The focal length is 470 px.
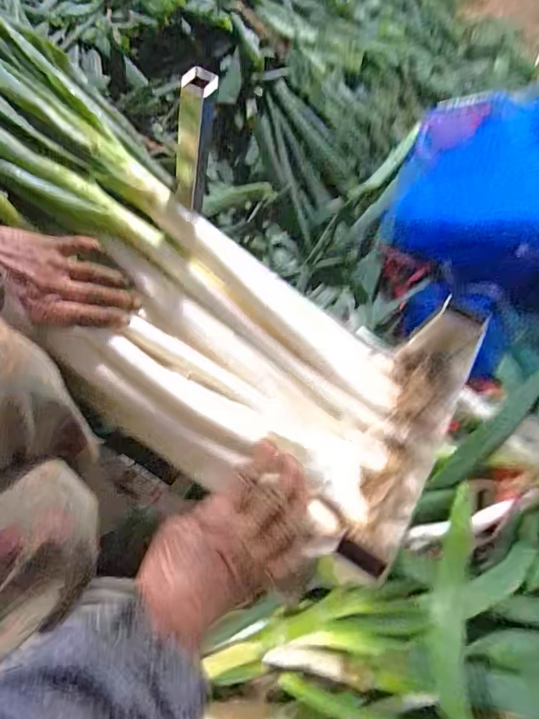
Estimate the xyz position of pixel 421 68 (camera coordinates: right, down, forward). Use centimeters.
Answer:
(30.8, -62.0, 104.4)

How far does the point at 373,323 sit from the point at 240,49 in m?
0.53

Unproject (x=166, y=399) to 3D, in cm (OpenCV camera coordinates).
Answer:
(-9.8, 3.6, 42.5)

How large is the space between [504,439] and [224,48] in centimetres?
77.2

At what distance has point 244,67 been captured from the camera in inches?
32.42

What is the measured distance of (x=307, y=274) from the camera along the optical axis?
0.85 metres

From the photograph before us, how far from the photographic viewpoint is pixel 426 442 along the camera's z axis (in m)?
0.49

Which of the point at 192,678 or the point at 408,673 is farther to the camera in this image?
the point at 408,673

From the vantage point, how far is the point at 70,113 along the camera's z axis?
447 millimetres

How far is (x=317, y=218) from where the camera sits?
865 millimetres

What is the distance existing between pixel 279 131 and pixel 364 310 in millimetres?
349

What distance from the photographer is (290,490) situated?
363 millimetres

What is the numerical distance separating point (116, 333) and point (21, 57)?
0.31m

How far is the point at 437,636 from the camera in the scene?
560mm

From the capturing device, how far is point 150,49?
0.82m

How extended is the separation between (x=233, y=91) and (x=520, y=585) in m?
0.85

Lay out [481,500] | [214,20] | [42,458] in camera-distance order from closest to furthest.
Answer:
1. [42,458]
2. [481,500]
3. [214,20]

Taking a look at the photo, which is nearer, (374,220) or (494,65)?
(374,220)

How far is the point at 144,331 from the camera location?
431mm

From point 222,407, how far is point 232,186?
54.2 cm

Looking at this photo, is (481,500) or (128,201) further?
(481,500)

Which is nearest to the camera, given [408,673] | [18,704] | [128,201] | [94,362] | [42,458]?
[18,704]

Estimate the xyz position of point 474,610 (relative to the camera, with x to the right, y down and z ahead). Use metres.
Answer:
(0.222, 0.281, 0.580)
